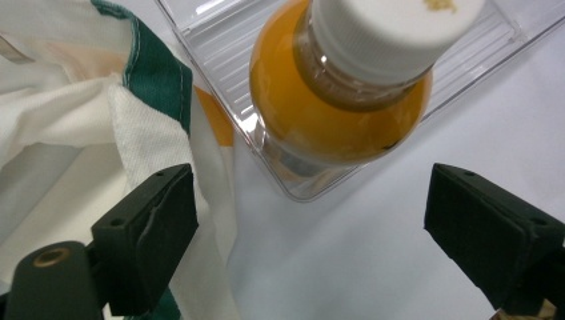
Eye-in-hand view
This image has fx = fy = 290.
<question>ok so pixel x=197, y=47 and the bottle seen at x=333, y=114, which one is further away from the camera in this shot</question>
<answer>Pixel x=197, y=47.</answer>
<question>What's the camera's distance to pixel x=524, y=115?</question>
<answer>9.4 inches.</answer>
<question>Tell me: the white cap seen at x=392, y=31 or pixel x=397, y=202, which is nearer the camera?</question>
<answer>The white cap seen at x=392, y=31.</answer>
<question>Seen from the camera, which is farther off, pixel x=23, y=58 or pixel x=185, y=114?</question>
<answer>Pixel x=23, y=58.</answer>
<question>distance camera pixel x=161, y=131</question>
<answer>4.0 inches.</answer>
